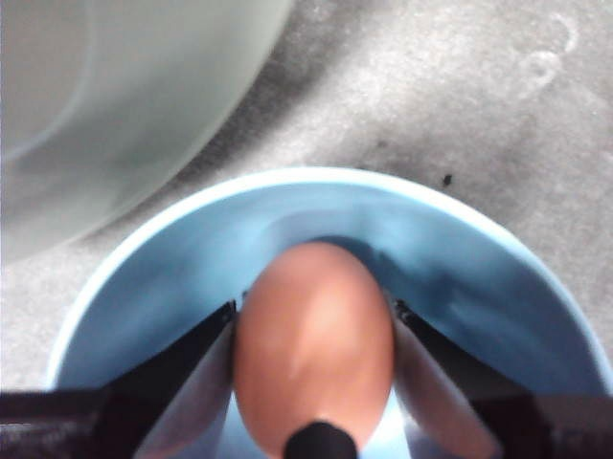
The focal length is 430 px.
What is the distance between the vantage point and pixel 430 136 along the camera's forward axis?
0.463ft

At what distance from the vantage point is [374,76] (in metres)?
0.143

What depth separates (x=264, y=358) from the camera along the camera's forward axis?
0.098 metres

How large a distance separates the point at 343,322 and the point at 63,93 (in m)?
0.126

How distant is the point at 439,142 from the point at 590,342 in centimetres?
7.8

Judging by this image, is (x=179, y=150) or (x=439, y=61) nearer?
(x=179, y=150)

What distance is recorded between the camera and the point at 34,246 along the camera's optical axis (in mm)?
114

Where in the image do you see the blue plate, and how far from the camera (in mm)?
(192, 249), 104 mm

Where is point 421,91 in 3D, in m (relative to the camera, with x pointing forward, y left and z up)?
(0.141, -0.035, 0.045)

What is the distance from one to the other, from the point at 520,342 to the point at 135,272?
9.1 centimetres

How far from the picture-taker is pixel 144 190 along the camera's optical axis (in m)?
0.107

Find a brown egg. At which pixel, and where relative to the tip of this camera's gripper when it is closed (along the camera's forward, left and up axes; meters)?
[312,344], offset (-0.038, 0.000, 0.000)

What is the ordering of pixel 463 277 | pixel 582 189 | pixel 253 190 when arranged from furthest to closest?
1. pixel 582 189
2. pixel 463 277
3. pixel 253 190

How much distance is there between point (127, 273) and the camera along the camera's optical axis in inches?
3.76

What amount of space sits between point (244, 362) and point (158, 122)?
0.067 metres

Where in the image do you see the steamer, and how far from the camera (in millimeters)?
(104, 86), 143 millimeters

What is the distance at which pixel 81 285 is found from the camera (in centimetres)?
15.5

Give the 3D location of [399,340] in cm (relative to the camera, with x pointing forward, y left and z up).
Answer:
(11.3, -2.2, -3.0)

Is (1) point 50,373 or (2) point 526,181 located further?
(2) point 526,181

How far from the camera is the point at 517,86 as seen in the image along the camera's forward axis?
0.139m
